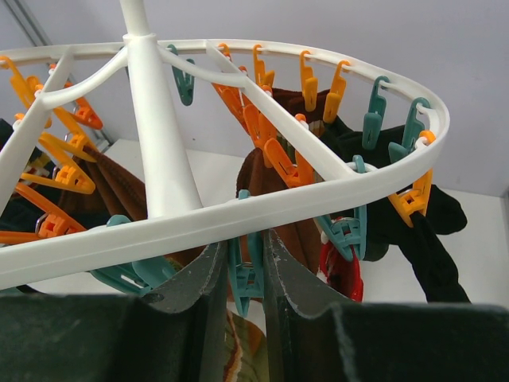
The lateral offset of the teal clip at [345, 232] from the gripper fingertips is 2.2 in right.
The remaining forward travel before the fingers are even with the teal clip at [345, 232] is 0.7 in.
